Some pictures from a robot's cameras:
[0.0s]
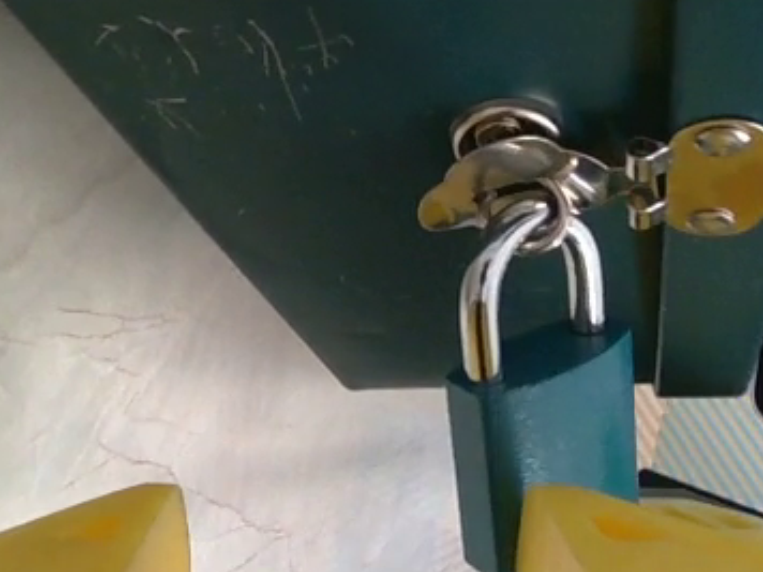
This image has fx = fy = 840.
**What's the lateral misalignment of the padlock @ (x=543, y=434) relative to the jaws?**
right: 2.1 centimeters

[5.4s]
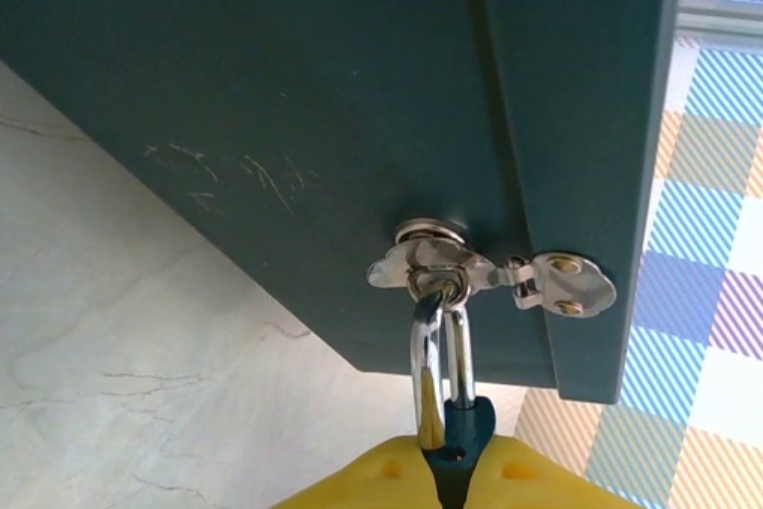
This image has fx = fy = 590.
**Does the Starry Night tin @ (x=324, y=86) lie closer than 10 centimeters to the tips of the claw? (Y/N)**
Y

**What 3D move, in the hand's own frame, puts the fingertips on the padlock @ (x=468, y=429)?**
right: 0.2 centimeters, up: 1.0 centimeters, back: 0.0 centimeters

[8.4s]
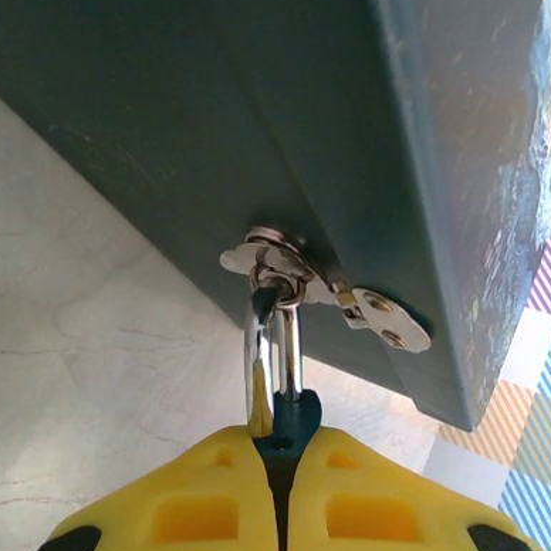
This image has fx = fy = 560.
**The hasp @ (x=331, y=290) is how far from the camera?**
9.0 centimeters

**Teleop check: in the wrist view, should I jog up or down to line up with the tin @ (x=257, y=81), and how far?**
up: 6.4 centimeters

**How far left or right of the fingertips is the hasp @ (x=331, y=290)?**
right: 0.8 centimeters

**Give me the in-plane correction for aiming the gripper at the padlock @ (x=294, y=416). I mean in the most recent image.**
right: 0.2 centimeters, up: 1.0 centimeters

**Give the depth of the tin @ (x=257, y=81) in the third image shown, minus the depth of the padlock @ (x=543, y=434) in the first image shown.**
-4.3 centimeters

